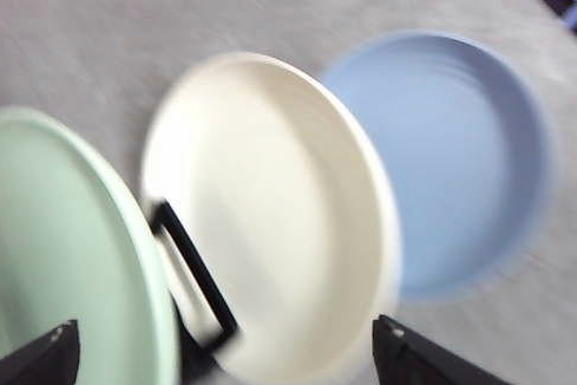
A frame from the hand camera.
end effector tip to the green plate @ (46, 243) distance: 17cm.
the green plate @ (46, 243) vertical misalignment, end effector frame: 3cm down.
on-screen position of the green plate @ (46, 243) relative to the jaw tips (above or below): Above.
